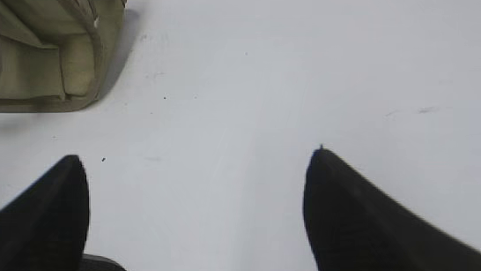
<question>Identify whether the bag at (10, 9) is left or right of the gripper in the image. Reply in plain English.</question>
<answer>Left!</answer>
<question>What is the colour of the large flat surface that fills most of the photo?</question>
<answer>The large flat surface is a pale greyish white.</answer>
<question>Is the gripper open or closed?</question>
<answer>The gripper is open.</answer>
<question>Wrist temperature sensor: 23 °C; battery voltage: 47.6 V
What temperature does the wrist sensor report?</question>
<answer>The wrist sensor reports a temperature of 23 °C.</answer>
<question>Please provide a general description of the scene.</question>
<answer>The photo shows a mostly empty, pale surface with a few small dark marks on it. An olive-brown item that appears to be made of fabric is partly visible in the upper left corner. Two dark gripper fingers extend into view from the bottom, with a space between them.</answer>
